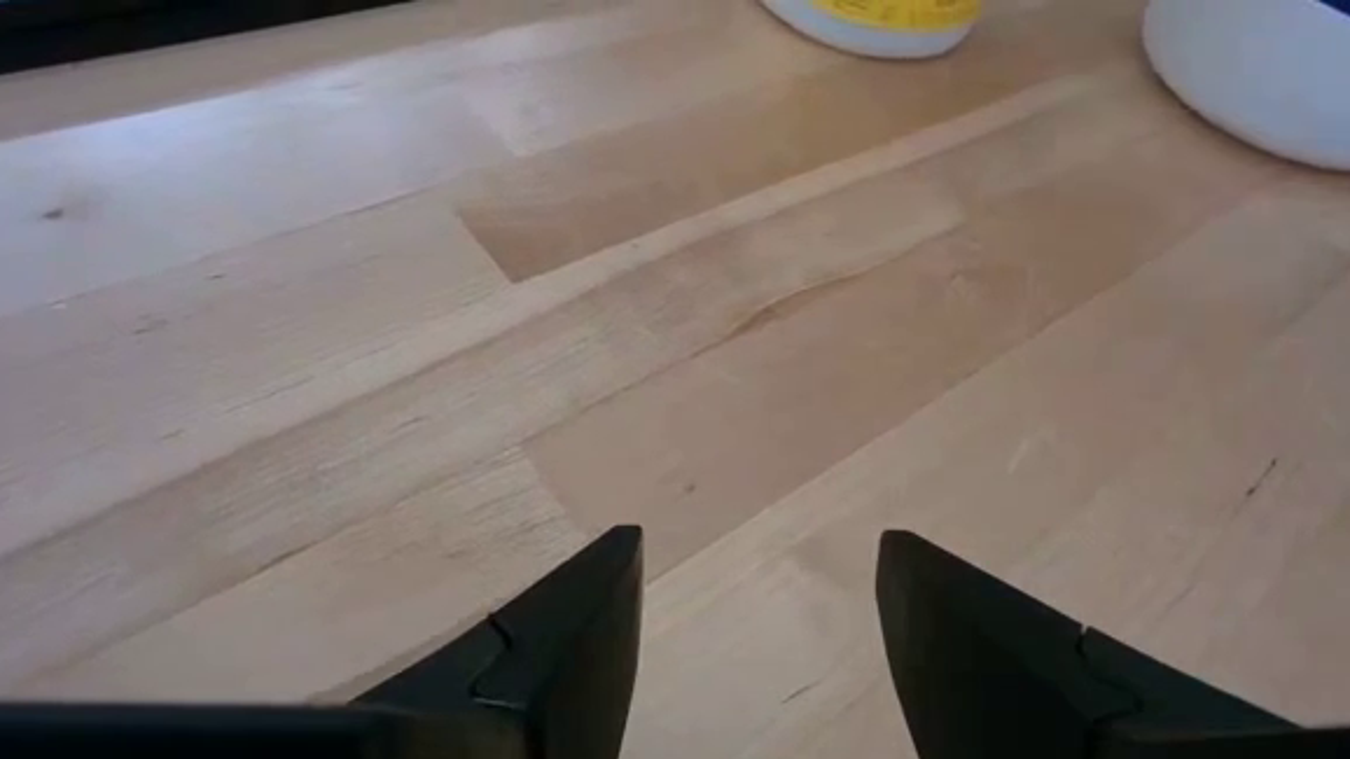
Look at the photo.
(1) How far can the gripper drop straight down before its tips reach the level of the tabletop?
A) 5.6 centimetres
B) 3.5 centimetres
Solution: A
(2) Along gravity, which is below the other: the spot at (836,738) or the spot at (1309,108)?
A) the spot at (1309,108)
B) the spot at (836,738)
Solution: B
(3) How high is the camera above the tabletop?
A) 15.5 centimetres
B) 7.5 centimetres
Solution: A
